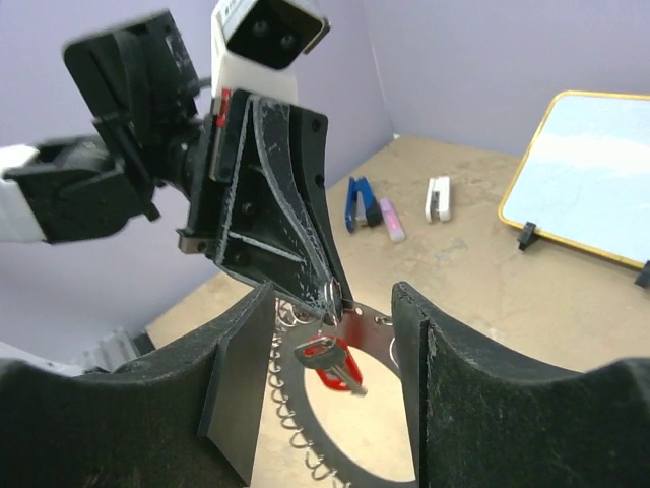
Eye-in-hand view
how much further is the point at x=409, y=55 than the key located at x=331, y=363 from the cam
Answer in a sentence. The gap is 59.7 centimeters.
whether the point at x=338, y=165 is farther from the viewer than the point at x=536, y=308 yes
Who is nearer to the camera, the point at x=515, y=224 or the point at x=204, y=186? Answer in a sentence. The point at x=204, y=186 is closer to the camera.
